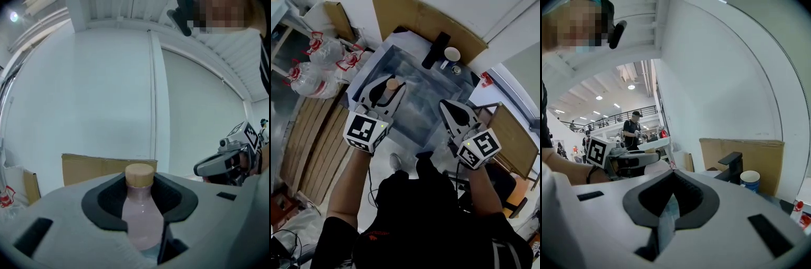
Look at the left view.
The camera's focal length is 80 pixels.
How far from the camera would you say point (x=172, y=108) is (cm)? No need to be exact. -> 75 centimeters
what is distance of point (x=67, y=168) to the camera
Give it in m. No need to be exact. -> 0.41 meters
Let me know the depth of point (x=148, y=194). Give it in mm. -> 94 millimeters
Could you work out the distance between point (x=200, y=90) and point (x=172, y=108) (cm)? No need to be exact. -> 66 centimeters
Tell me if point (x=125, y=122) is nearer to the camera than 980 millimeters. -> Yes
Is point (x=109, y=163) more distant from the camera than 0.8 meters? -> No
